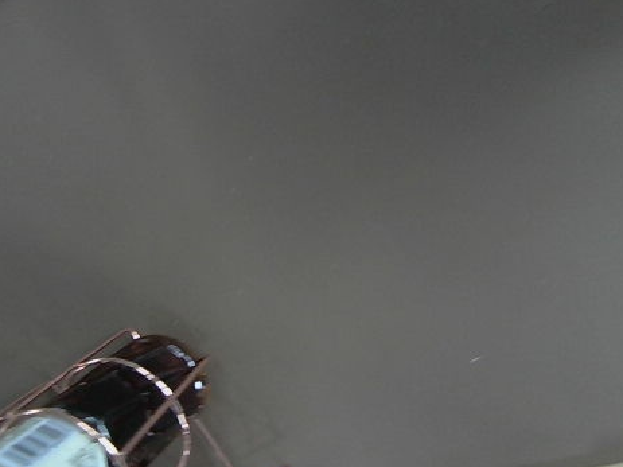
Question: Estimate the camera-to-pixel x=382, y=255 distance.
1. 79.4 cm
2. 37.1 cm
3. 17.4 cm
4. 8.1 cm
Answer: 2

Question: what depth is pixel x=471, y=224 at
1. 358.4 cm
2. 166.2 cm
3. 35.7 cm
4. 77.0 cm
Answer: 3

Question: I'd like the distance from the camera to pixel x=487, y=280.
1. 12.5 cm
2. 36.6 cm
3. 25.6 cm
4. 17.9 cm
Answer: 2

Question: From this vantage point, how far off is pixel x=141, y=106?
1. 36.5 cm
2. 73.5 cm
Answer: 1

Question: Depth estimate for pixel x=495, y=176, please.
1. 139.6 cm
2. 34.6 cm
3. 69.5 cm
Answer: 2

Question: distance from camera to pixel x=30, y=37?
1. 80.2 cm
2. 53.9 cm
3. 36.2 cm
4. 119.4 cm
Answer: 3

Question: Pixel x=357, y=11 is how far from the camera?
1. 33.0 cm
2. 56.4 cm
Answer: 1

